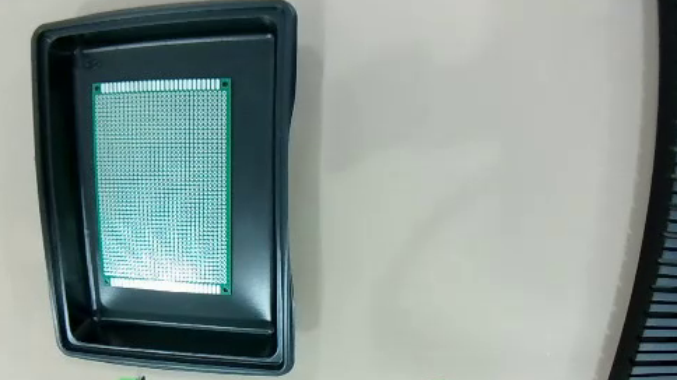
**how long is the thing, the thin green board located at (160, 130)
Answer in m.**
About 0.120 metres.

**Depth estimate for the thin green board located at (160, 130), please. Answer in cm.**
Its depth is about 26.2 centimetres.

